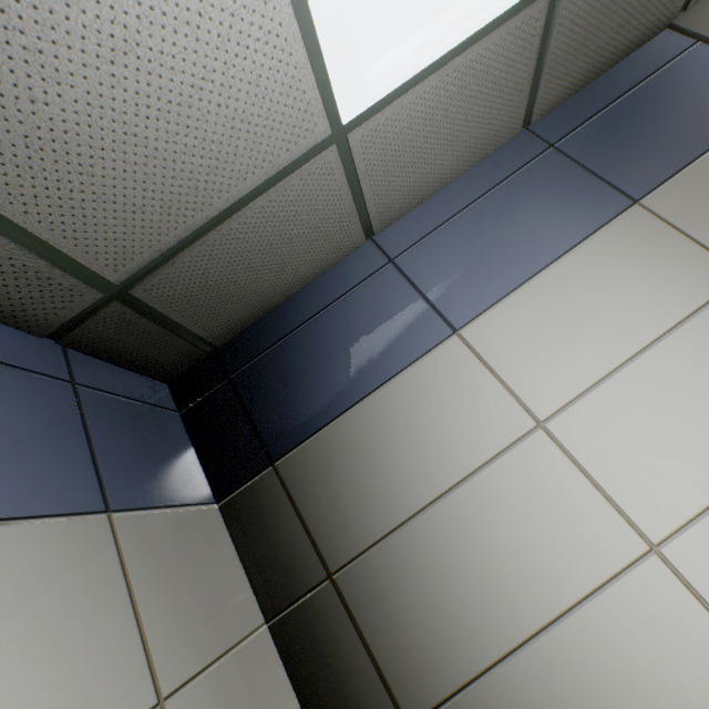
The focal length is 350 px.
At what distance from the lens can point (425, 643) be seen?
123 centimetres

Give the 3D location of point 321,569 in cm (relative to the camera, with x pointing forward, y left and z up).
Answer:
(138, 13, -84)

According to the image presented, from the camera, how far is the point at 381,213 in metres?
1.75

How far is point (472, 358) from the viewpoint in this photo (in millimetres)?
1522

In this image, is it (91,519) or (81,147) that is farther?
(91,519)

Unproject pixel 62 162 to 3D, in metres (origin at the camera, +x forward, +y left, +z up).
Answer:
(0.93, 0.76, 0.50)

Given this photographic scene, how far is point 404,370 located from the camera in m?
1.57

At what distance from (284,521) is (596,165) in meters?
2.17

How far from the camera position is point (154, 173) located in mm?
1064

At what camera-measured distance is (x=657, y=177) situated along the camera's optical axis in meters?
1.61

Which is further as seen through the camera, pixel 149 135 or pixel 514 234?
pixel 514 234

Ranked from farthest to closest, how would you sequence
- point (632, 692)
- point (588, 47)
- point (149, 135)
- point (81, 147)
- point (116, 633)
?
1. point (588, 47)
2. point (632, 692)
3. point (149, 135)
4. point (81, 147)
5. point (116, 633)

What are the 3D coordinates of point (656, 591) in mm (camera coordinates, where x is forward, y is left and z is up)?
(1134, -965, -756)

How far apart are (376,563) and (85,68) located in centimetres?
170

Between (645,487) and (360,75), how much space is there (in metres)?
1.71

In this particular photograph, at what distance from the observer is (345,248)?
1.80 meters

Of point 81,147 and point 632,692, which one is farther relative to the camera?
point 632,692

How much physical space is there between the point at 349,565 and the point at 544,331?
1.23m

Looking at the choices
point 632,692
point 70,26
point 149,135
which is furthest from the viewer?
point 632,692

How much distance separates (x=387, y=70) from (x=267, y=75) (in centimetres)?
44

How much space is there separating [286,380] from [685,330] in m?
1.65

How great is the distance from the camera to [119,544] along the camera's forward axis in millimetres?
1024

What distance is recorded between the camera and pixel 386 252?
1.81m
